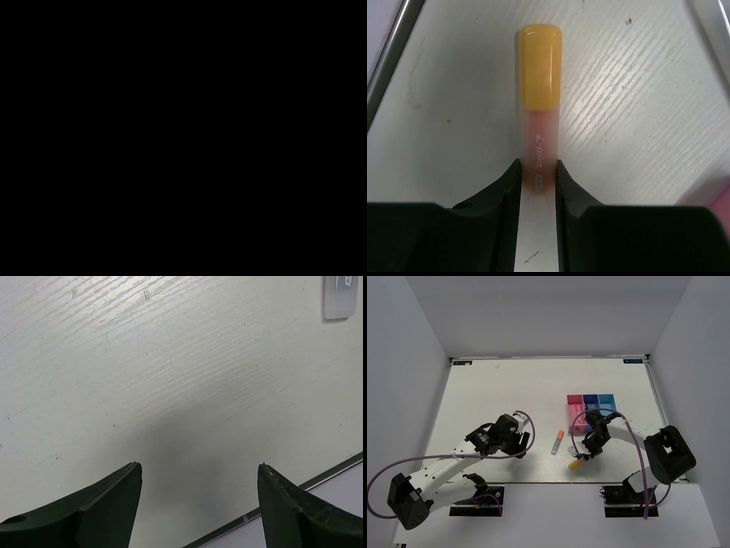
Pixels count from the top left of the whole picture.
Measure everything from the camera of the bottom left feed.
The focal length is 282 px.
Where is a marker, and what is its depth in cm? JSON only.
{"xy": [340, 293], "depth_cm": 20.2}
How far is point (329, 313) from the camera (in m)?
0.212
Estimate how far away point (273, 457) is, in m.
0.253
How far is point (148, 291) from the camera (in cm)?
19.5
